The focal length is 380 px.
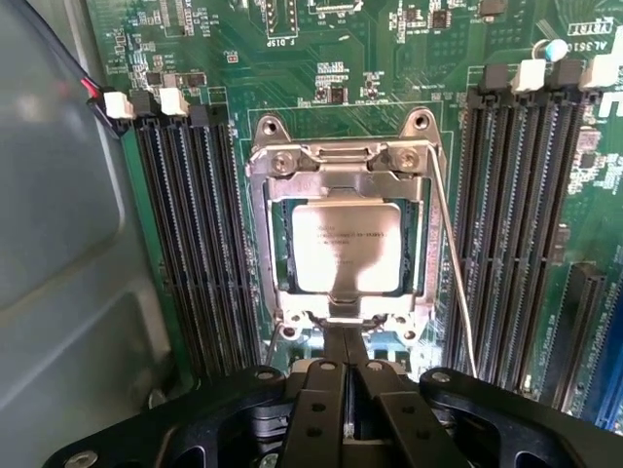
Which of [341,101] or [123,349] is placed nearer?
[341,101]

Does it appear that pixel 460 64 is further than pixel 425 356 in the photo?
No

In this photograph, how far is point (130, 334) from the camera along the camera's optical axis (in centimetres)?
17.3

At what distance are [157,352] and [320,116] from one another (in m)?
0.14

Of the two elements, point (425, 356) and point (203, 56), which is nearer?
point (203, 56)

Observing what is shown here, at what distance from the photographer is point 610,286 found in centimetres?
15.8

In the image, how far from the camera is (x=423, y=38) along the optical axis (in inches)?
5.12

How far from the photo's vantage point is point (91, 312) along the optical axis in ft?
0.48

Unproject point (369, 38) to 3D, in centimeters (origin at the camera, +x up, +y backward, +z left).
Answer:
(6.9, -13.2, -2.0)

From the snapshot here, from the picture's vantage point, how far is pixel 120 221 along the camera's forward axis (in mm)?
162

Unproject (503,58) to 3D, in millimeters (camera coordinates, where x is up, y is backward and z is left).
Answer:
(62, -129, -66)

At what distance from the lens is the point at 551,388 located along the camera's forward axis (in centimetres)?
17.7

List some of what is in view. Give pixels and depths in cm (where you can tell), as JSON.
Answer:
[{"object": "cpu", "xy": [348, 248], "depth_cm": 15.6}, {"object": "thin wire retention lever", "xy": [454, 262]}, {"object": "metal socket bracket", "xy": [340, 161], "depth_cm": 14.4}]

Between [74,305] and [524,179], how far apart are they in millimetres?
170

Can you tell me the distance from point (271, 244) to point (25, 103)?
3.76 inches

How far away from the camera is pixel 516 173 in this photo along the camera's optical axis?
0.460ft

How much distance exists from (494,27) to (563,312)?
0.389 ft

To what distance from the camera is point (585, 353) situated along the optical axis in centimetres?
17.3
